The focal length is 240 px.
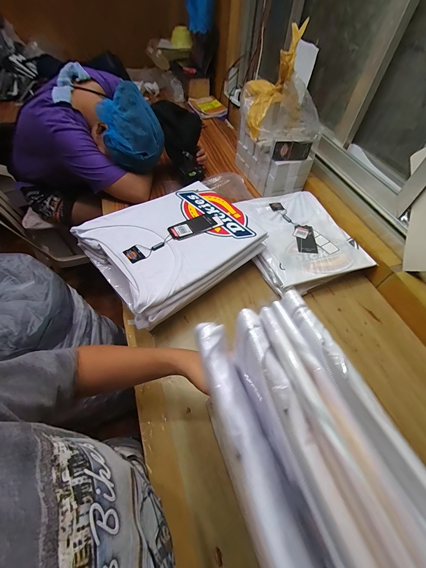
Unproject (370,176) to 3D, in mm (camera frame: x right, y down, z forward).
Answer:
(417, -286, 639)

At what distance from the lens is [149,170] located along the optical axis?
784mm

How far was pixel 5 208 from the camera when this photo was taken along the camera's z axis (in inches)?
43.40

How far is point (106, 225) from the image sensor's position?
536 millimetres

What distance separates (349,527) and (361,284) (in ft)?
1.90

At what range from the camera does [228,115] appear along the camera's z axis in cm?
118.4

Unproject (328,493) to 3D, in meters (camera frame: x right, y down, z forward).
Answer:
(0.067, 0.121, 0.140)

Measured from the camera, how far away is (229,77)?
1.14 m

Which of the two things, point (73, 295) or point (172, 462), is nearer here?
point (172, 462)

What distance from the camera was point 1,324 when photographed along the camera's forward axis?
1.791 ft

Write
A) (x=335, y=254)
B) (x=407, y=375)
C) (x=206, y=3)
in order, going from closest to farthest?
(x=407, y=375)
(x=335, y=254)
(x=206, y=3)

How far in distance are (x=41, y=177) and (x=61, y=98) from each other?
294 mm

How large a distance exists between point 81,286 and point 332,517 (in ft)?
5.28

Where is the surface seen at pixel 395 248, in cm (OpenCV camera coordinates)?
(44.9, -8.7, 59.3)

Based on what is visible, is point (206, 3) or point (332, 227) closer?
point (332, 227)

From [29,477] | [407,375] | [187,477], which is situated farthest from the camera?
[407,375]

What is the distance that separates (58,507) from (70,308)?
2.109 feet

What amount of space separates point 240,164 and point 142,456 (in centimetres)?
92.0

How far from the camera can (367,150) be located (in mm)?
725

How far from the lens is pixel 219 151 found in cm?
99.0

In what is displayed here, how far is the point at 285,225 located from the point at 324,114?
52.6 centimetres

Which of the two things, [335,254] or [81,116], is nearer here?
[335,254]

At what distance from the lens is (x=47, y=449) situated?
0.20 metres
